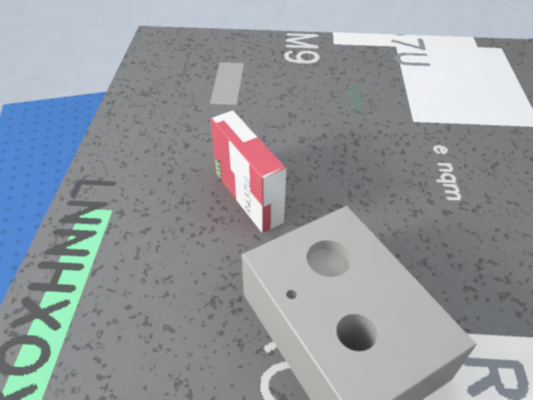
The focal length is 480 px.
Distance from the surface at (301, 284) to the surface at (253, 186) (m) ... 0.071 meters
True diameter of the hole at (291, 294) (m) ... 0.005 meters
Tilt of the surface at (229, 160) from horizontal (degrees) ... 90°
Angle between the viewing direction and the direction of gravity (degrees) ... 43°
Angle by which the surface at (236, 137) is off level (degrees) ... 0°
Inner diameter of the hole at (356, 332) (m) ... 0.017 meters
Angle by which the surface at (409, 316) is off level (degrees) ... 0°
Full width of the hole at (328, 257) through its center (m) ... 0.022 meters
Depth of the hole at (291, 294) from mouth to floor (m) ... 0.005 meters
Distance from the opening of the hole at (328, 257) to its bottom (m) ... 0.007 meters
